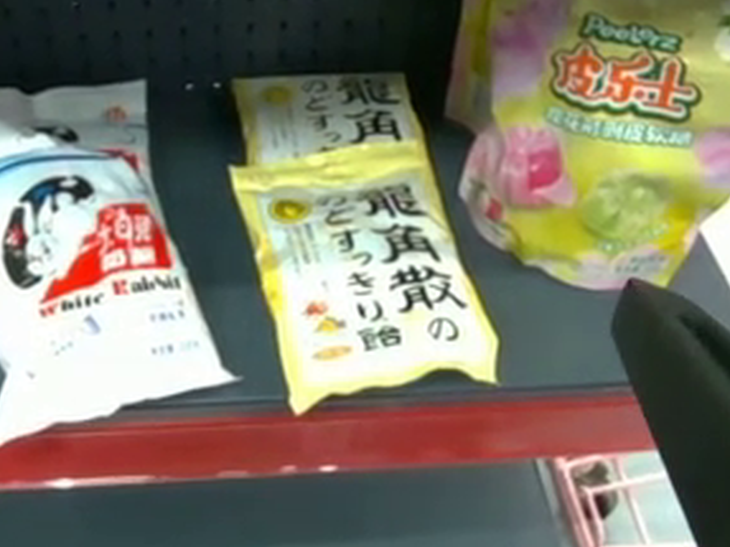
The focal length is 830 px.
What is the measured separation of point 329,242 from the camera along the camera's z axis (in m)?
0.510

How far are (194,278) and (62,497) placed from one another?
382 millimetres

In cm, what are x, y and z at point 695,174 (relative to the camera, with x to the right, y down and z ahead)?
(17.6, -5.2, 49.3)

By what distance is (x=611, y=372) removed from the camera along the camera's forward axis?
1.674ft

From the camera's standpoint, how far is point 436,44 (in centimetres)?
64.0

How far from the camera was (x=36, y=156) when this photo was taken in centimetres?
46.0

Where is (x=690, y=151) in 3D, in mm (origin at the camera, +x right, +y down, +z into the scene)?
(170, -64, 486)

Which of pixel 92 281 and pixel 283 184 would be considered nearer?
pixel 92 281

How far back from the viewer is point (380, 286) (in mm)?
496

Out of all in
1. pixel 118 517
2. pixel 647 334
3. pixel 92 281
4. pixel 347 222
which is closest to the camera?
pixel 647 334

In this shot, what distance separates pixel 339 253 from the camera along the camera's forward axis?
1.659ft

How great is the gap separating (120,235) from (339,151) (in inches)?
7.00

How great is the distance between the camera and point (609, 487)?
85.8 centimetres

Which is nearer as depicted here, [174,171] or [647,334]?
[647,334]

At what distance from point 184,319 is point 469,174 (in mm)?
224

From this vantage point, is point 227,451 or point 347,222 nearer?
point 227,451

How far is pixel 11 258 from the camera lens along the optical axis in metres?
0.444

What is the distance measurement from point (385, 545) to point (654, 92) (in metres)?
0.481

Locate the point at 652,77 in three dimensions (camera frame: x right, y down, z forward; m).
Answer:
(0.145, -0.100, 0.470)

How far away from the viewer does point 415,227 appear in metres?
0.530

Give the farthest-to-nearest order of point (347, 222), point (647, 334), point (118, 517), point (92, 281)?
point (118, 517) > point (347, 222) > point (92, 281) > point (647, 334)

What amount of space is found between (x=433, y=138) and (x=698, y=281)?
0.650 ft

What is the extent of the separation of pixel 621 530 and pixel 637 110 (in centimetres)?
54.1
